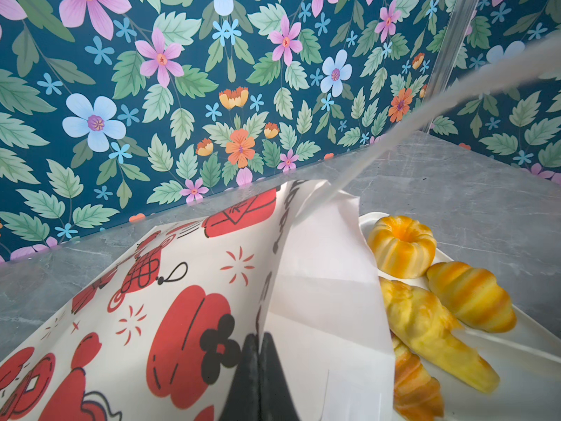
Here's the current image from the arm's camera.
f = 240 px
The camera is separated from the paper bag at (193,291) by 0.130 meters.
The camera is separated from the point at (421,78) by 0.694 meters.
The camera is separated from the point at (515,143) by 0.625 meters.
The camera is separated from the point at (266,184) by 0.548 meters.
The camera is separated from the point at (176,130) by 0.442 meters.
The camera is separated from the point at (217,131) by 0.483 meters.
